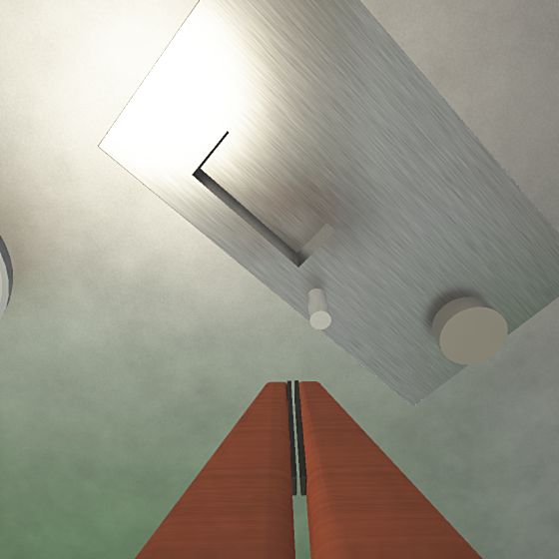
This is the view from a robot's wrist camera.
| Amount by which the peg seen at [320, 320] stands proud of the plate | 2 cm |
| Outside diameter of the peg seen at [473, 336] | 3 cm |
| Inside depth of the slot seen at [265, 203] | 2 cm |
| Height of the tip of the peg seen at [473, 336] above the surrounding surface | 1 cm |
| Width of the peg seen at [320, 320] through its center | 1 cm |
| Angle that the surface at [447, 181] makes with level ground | 0° |
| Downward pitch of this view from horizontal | 67° |
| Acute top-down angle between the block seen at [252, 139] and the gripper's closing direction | 43° |
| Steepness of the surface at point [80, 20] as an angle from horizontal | 0° |
